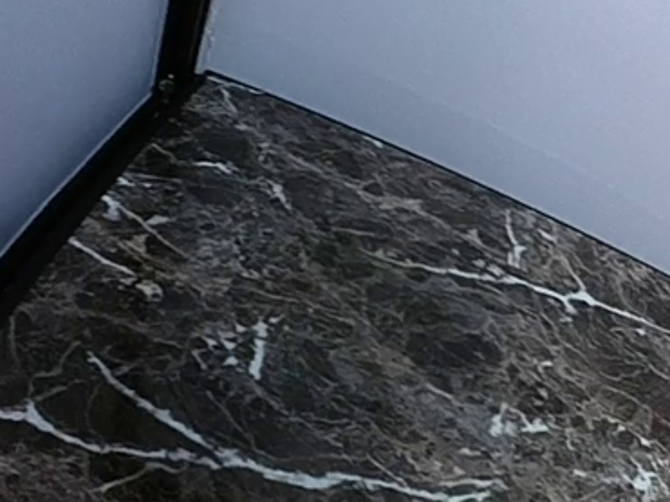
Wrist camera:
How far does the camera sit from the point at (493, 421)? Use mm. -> 356 millimeters
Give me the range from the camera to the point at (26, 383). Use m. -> 0.280 meters
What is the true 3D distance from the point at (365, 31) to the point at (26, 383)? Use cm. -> 37.8 centimeters
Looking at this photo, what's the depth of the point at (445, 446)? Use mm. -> 334 millimeters
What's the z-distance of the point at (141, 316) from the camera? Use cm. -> 33.2 centimeters
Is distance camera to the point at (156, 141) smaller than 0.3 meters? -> No
